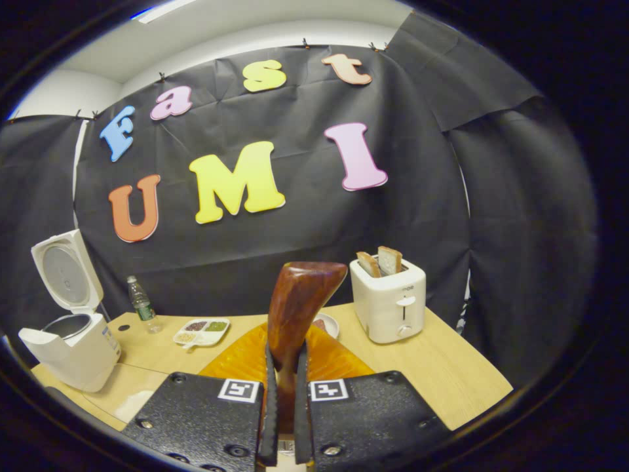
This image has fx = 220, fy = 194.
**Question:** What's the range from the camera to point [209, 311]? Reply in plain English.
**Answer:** Point [209, 311] is at a depth of 0.783 m.

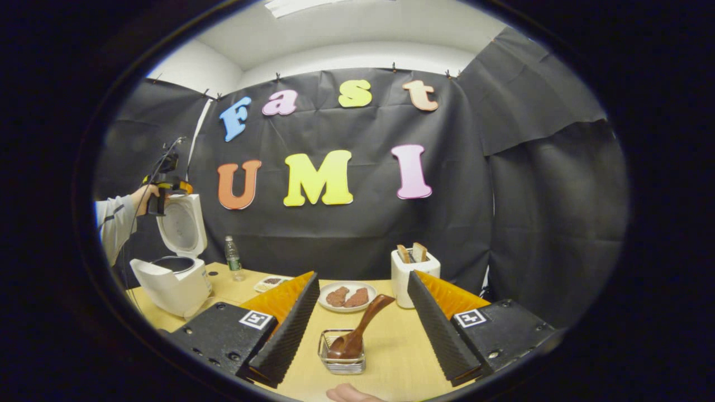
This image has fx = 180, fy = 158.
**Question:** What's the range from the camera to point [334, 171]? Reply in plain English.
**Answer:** Point [334, 171] is at a depth of 0.931 m.

